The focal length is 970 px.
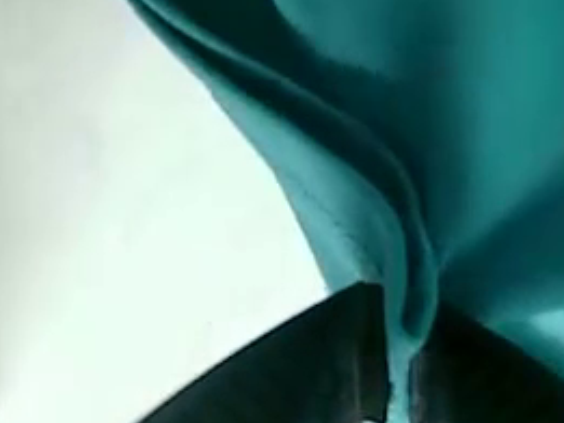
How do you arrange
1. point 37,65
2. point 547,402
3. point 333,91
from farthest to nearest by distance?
point 37,65 > point 333,91 > point 547,402

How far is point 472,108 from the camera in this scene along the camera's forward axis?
13.2 cm

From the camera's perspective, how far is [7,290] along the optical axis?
0.703ft

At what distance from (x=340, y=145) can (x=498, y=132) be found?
22mm

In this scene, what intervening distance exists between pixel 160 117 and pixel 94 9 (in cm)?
2.1

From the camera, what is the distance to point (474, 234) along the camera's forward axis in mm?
139

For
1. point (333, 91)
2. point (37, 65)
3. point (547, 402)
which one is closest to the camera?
point (547, 402)

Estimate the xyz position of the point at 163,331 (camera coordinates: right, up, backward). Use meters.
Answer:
(-0.024, -0.024, -0.206)

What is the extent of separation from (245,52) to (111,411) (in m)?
0.114

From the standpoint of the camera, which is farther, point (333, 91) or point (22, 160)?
point (22, 160)

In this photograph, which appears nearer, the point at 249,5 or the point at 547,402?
the point at 547,402

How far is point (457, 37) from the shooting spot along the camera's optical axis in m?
0.129

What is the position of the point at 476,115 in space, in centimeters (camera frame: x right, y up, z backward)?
(2.7, 1.3, -13.2)

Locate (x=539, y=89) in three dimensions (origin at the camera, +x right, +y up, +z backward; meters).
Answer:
(0.035, 0.017, -0.130)

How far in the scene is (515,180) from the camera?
0.136 meters

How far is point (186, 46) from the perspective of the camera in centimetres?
14.3

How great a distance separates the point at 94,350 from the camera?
217 mm

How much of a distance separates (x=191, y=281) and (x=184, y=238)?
0.011 m

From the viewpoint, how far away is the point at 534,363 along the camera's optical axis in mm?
118

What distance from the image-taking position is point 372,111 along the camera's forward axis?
13.8 centimetres
